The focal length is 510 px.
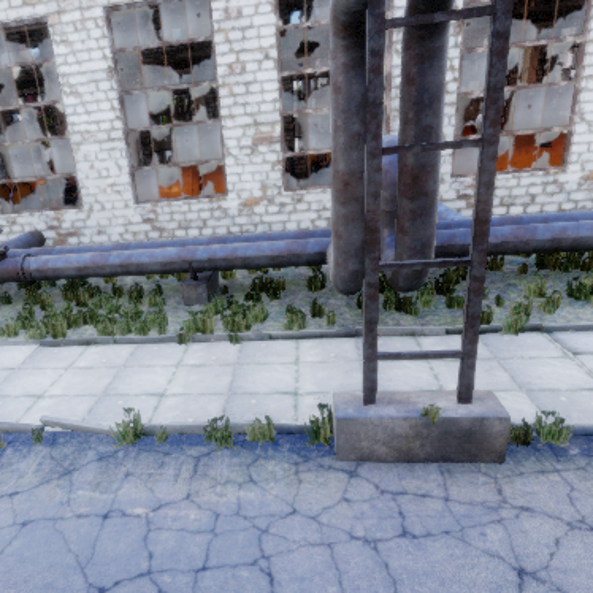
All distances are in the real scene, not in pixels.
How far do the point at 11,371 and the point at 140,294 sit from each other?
405 cm

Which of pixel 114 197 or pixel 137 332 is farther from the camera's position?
pixel 114 197

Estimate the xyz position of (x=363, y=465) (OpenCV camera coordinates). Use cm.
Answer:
(72, 191, 573)

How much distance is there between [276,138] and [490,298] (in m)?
7.23

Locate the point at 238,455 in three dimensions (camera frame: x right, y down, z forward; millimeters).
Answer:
(-711, 1920, 5897)

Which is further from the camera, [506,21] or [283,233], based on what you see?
[283,233]

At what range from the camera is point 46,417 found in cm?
644

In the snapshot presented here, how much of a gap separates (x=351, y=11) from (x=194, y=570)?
6640 millimetres

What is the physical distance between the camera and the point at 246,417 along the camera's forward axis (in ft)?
22.0

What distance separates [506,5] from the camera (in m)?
4.66

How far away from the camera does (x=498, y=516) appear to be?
16.4 feet

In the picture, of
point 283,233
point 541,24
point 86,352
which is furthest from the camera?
point 541,24

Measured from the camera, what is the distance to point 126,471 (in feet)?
18.4

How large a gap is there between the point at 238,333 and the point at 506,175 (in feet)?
31.0

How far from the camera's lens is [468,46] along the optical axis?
48.7 meters

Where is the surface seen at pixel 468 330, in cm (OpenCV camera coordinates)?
(171, 38, 554)

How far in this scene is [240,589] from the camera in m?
4.10

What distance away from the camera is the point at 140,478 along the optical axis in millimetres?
5485

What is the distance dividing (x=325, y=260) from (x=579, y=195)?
8.09 meters

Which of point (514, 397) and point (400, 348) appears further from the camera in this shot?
point (400, 348)

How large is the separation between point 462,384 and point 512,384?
211 centimetres

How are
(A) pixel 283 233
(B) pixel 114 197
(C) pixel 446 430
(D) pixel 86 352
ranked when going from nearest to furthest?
(C) pixel 446 430, (D) pixel 86 352, (A) pixel 283 233, (B) pixel 114 197

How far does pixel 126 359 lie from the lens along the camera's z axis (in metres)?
8.64
